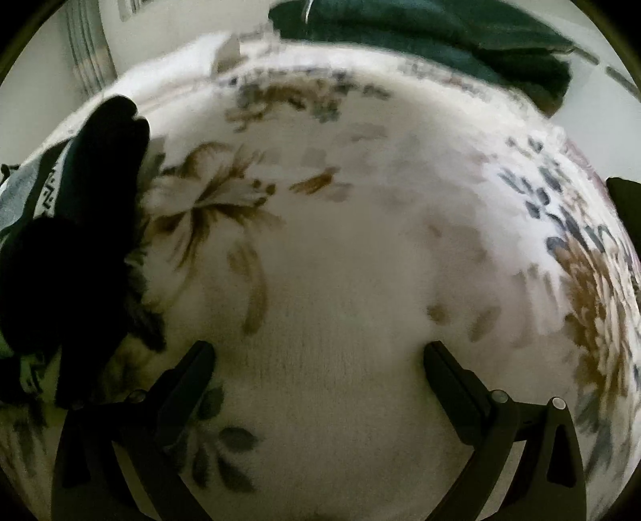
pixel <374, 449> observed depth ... 0.079m
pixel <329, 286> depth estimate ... 0.110m
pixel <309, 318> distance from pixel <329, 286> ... 0.017m
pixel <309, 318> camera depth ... 0.104m
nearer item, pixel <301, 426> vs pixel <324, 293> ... pixel <301, 426>
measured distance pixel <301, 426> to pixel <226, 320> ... 0.055m
